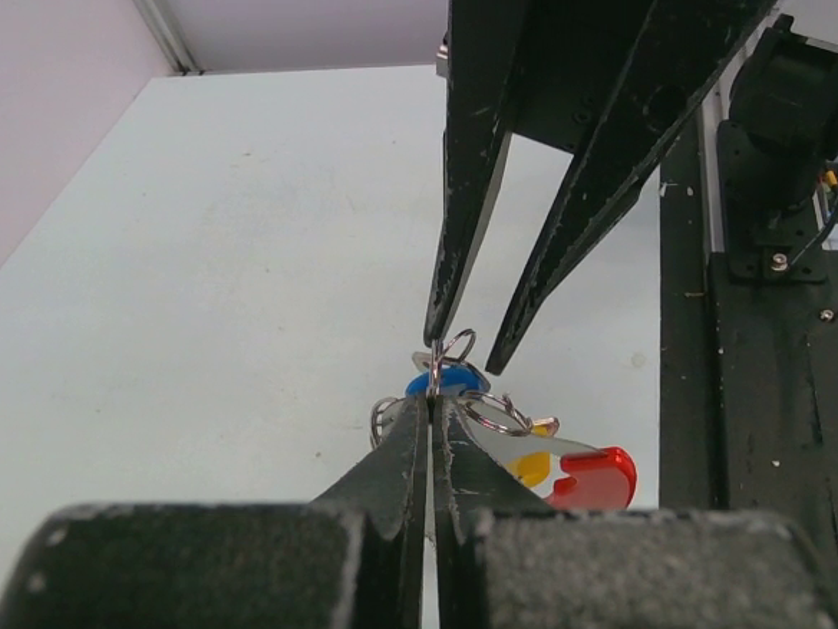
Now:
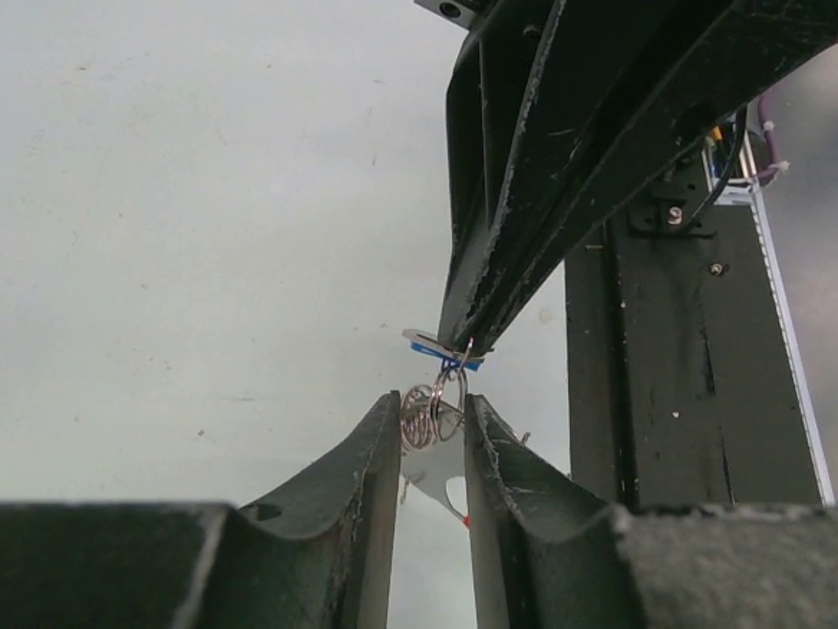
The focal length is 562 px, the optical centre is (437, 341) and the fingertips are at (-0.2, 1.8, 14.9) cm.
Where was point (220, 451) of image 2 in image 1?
[332, 471]
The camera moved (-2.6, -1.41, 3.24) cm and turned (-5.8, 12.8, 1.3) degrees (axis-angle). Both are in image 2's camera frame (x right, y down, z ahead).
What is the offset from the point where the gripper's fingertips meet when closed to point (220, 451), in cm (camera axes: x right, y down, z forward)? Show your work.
Same point in image 1: (332, 471)
Lens distortion: small
Corrected for the turn = (332, 471) rotated by (5.8, -12.8, -1.3) degrees = (200, 423)
Shift in y = 423 - 451 = -28 px
Pixels from centre = 423 - 341 = 82 px
Depth = (focal length * move down - pixels from centre * move ahead) / shift = (562 * (-1.41) - 82 * 3.24) / (-28) = (-792.42 - 265.68) / (-28) = -1058.1 / (-28) = 37.8 cm
Right of the camera = (x - centre x) * depth / focal length = (220 - 437) * 37.8 / 562 = -14.6 cm
Down from the camera = (y - centre y) * depth / focal length = (451 - 341) * 37.8 / 562 = 7.4 cm
Offset = (right, down, depth) - fingertips = (-14.6, 7.4, 37.8) - (-0.2, 1.8, 14.9) = (-14.4, 5.6, 22.9) cm
If I closed now, would that point be between the fingertips? no
